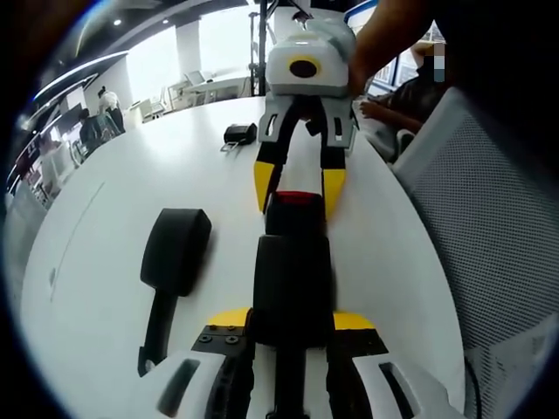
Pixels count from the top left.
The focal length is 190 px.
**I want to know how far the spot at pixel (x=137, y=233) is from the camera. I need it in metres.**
0.163m from the camera.

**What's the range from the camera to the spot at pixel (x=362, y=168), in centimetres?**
Estimated at 23.6cm.

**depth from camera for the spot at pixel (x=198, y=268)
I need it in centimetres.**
Somewhere near 14.2cm.

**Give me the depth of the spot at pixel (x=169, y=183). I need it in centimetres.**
Depth: 21.7cm.

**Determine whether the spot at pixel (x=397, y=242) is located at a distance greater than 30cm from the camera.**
No.

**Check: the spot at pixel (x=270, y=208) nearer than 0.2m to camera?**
Yes.

